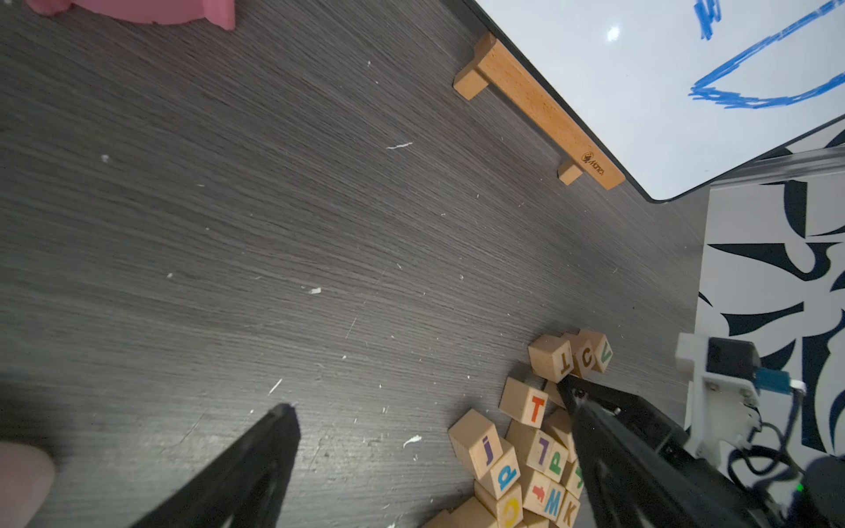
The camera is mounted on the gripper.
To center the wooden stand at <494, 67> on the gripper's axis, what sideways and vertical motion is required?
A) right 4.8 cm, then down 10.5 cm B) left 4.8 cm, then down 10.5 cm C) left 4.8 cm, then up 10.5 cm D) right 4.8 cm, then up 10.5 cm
D
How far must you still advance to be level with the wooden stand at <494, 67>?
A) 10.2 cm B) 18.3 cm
B
